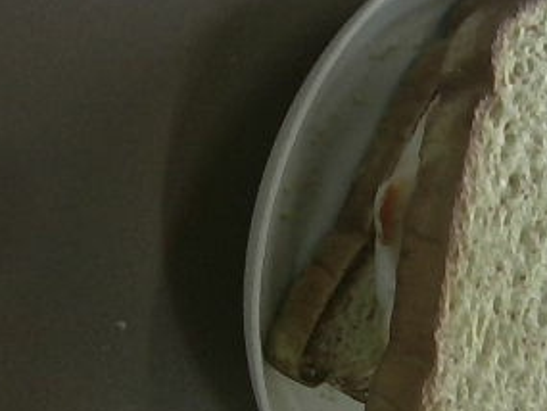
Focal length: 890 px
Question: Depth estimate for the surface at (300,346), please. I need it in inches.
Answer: 9.4 inches.

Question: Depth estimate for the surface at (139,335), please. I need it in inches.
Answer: 9.4 inches.

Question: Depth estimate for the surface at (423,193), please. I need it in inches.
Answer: 8.7 inches.

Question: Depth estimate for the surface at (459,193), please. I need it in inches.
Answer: 8.4 inches.

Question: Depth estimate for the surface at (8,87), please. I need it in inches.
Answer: 8.2 inches.

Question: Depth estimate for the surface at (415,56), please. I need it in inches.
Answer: 10.2 inches.

